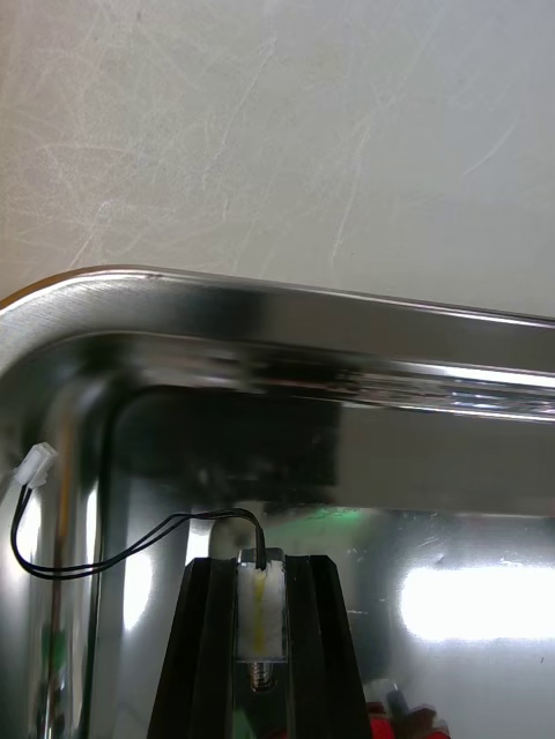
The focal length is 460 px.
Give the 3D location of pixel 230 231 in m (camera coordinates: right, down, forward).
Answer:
(-0.009, -0.031, 0.112)

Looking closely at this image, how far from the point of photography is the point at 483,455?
0.424 ft

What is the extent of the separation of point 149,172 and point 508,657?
0.18m

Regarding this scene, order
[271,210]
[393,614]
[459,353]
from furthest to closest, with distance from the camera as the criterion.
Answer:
[393,614], [271,210], [459,353]

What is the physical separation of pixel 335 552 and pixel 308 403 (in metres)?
0.04

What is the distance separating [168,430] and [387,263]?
7.1 cm

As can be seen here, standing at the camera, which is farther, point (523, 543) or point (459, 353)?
point (523, 543)

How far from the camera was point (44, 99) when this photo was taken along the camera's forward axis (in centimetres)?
10.2

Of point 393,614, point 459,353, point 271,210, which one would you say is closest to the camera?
point 459,353

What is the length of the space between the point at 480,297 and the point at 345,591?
92mm

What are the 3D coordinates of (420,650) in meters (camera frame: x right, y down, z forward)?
(0.048, 0.090, 0.139)

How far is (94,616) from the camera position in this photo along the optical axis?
123 millimetres

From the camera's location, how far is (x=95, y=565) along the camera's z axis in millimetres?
120

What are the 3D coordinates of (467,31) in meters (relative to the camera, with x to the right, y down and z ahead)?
(0.049, -0.080, 0.110)

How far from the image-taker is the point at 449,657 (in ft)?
0.46

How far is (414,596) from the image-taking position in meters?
0.14

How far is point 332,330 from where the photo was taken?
0.09m

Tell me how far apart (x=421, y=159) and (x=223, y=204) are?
0.05m

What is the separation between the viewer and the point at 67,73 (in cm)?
10.2

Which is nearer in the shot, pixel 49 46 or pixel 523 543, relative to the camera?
pixel 49 46

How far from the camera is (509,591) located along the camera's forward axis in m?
0.14

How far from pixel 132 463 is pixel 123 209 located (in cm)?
6.4
